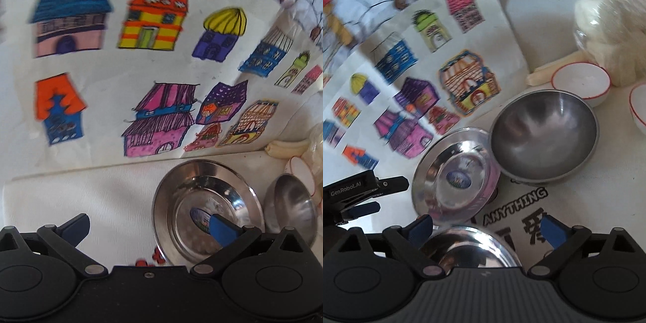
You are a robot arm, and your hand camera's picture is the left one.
The estimated depth of the shiny steel plate @ (197, 199) from the camera is 237 millimeters.
The camera is separated from the dull steel bowl @ (294, 204) by 242 millimeters.
The depth of the spot at pixel (133, 198) exceeds that of the spot at pixel (92, 95) by 80 millimeters.
The spot at pixel (173, 56) sits 125 millimeters from the camera.
The scene depth at the spot at pixel (237, 158) is 295 millimeters.
The segment joining the dull steel bowl @ (294, 204) and the spot at pixel (237, 158) has a length of 127 millimeters.
Relative to the camera, the spot at pixel (113, 147) sits at a depth of 204 millimeters.
